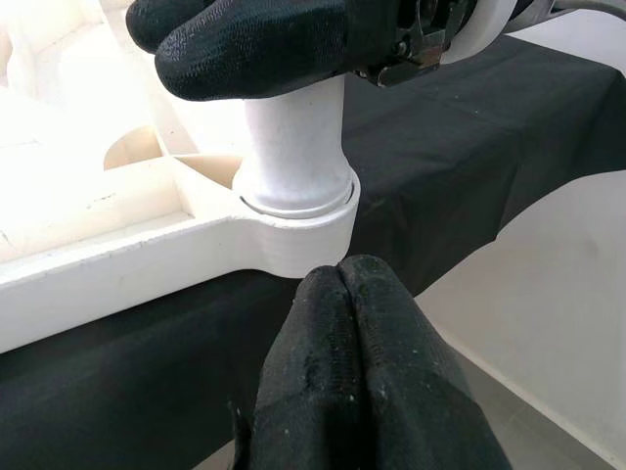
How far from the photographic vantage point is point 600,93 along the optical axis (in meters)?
0.440

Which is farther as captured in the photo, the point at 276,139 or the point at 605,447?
the point at 605,447

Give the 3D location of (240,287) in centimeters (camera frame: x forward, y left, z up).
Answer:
(21.0, 4.0, -2.8)

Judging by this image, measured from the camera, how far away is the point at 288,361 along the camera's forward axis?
6.4 cm

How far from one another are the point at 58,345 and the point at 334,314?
0.559ft

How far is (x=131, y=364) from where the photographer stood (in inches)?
7.40

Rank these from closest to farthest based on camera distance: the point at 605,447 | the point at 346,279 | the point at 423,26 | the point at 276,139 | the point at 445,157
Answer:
the point at 346,279 < the point at 423,26 < the point at 276,139 < the point at 445,157 < the point at 605,447

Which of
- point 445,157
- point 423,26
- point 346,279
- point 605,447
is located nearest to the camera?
point 346,279

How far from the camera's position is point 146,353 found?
191 millimetres

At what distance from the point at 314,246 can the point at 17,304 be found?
0.129 meters

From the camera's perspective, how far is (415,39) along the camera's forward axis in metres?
0.119

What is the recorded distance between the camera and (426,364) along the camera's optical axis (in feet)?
0.199

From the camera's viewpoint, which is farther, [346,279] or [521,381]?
[521,381]

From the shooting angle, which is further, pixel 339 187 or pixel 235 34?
pixel 339 187

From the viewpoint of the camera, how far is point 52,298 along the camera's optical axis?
0.170m

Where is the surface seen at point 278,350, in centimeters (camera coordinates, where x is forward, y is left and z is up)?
(7.0, 0.7, -2.0)

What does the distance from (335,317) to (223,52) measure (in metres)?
0.062

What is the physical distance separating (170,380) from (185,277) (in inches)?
2.03

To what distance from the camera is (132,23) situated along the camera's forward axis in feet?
0.365

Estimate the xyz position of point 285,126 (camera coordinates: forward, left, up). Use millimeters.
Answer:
(158, 12, 42)

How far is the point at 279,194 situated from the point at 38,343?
0.130 meters

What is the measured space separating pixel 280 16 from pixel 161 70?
0.098 feet

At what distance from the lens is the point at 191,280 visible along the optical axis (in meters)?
0.203
